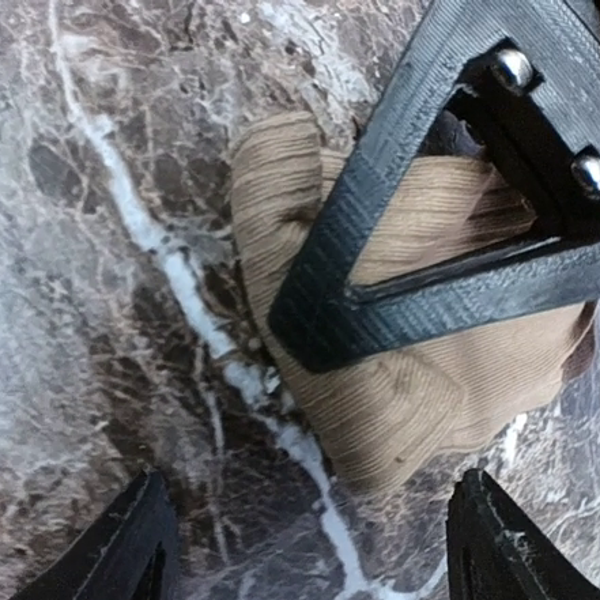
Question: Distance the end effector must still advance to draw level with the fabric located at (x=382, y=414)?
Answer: Roughly 1.7cm.

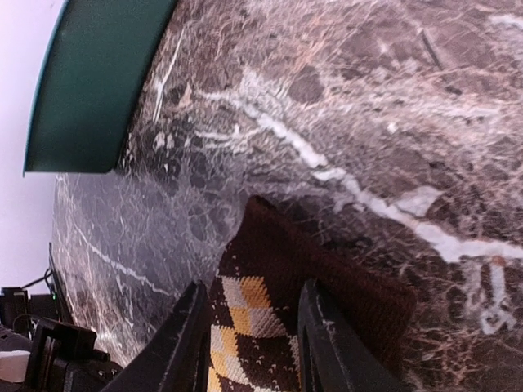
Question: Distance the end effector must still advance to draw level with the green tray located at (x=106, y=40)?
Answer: Roughly 14.5cm.

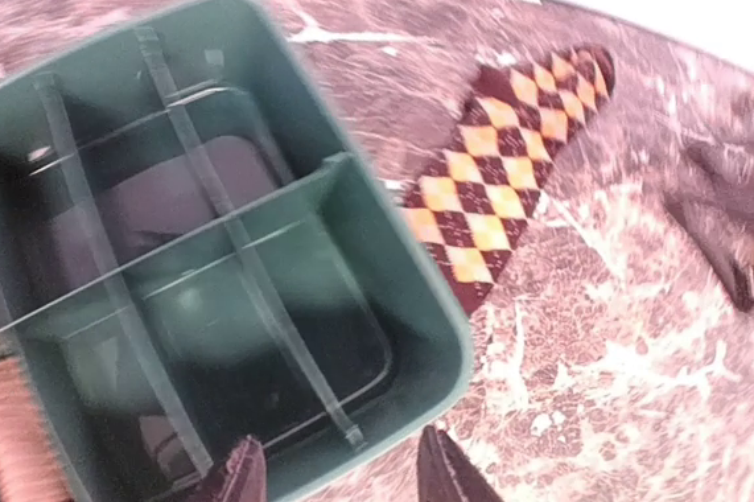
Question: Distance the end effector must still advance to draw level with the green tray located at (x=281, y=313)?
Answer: Roughly 9.7cm.

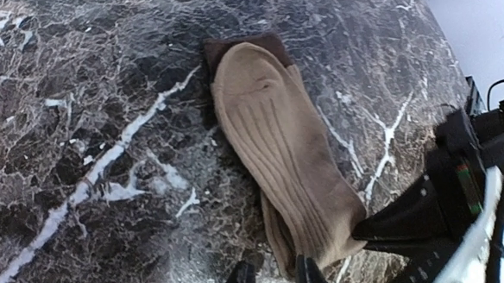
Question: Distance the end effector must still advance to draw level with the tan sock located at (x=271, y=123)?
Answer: Roughly 10.4cm.

